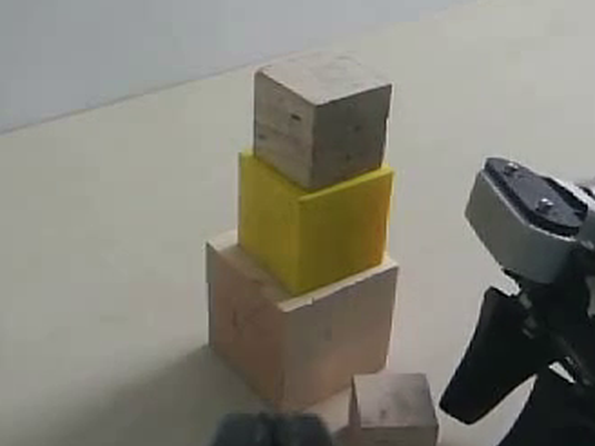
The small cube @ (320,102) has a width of 67mm.
